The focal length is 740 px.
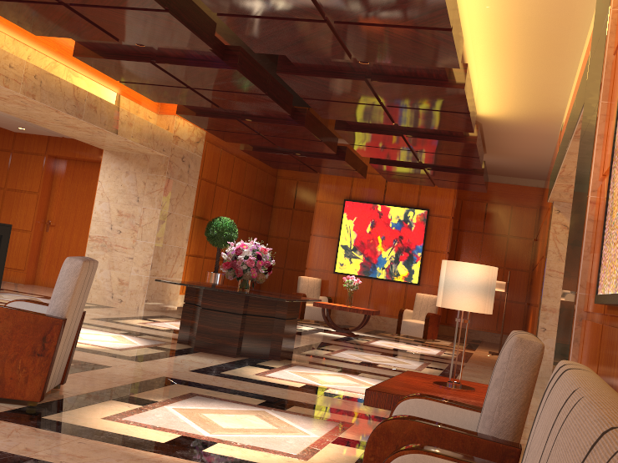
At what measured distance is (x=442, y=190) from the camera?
16.6 m

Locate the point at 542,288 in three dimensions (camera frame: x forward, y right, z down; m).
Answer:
(11.55, 3.69, 0.90)

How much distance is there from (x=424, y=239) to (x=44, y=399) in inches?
486

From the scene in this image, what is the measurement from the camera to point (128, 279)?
43.5ft

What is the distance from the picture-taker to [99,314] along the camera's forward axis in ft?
37.5

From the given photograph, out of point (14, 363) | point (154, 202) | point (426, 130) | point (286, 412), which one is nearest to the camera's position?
point (14, 363)

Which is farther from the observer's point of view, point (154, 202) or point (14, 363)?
point (154, 202)

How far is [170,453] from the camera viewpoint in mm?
4120

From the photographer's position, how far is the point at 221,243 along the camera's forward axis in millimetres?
15185

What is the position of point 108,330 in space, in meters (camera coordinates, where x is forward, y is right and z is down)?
(9.42, -2.49, 1.23)

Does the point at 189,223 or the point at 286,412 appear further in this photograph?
the point at 189,223

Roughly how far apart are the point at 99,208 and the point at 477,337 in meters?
9.75

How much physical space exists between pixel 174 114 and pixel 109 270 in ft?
9.84

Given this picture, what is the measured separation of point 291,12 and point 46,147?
10486 mm

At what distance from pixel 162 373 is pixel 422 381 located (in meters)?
3.08

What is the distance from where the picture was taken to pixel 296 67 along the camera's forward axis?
8440 millimetres

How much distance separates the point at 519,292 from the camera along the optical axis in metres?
18.1

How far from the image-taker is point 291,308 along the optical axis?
8958 millimetres

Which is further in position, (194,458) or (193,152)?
(193,152)

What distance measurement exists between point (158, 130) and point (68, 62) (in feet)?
7.65

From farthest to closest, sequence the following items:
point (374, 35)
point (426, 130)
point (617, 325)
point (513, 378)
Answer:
1. point (426, 130)
2. point (374, 35)
3. point (617, 325)
4. point (513, 378)

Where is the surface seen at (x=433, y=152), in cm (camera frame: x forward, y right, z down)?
(1184, 202, -128)

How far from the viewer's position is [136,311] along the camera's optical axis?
502 inches
